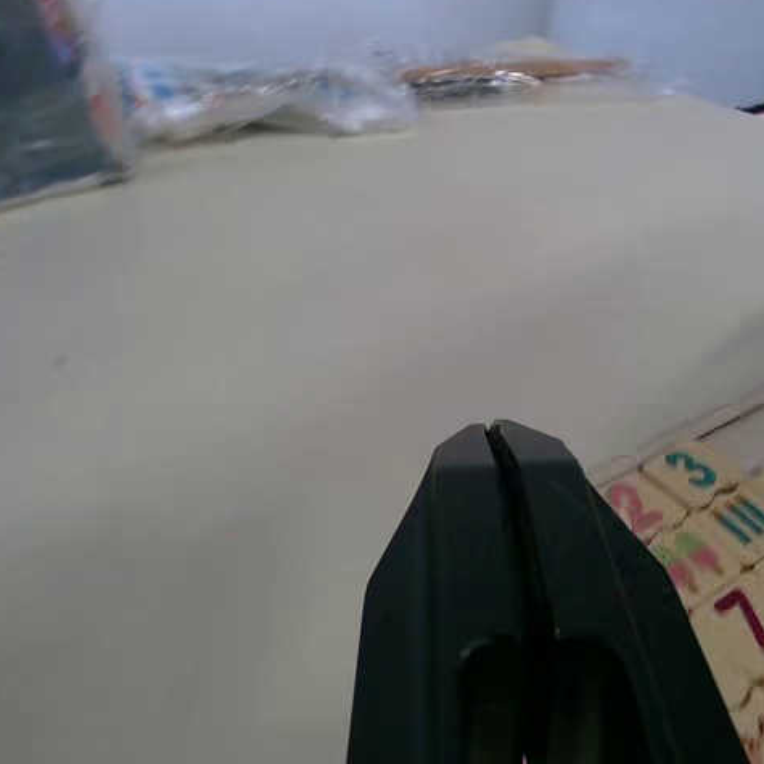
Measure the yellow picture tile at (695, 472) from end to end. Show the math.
True span: about 2.7 cm
Endpoints: (665, 450), (721, 491)
Apparent span = sqrt((721 - 665)^2 + (491 - 450)^2) = 69 px
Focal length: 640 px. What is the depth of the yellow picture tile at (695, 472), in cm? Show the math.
Depth = focal length * true span / apparent span = 640 * 2.7 / 69 = 25.0 cm
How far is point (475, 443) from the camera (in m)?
0.085
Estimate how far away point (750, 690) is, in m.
0.190
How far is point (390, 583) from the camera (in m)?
0.065
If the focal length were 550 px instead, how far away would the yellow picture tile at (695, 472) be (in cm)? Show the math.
Depth = focal length * true span / apparent span = 550 * 2.7 / 69 = 21.5 cm
